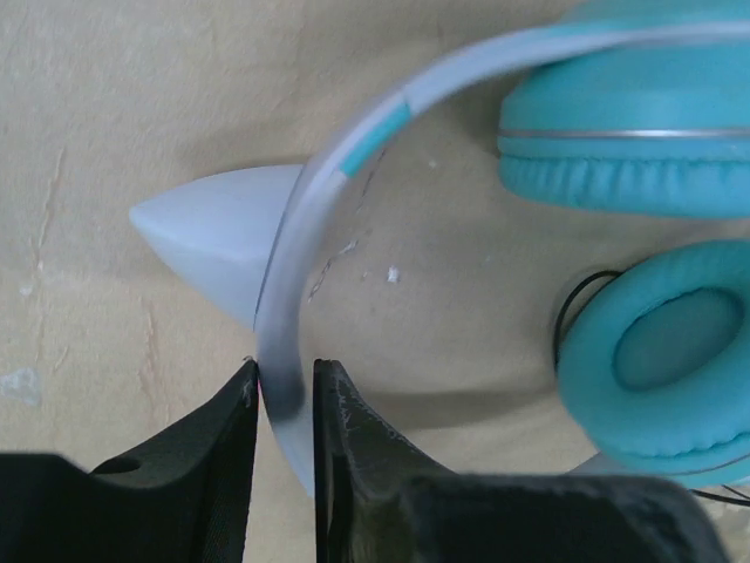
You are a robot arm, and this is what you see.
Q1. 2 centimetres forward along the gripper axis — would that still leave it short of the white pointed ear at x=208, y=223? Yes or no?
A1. Yes.

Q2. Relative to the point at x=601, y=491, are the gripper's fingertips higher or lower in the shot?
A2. Higher.

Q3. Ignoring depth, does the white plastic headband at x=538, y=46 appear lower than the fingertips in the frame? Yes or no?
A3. No.

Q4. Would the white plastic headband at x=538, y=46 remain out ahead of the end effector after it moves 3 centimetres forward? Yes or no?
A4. Yes.

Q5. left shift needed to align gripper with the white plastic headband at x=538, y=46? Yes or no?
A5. No.

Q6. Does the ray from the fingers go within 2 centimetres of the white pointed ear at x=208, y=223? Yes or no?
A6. No.

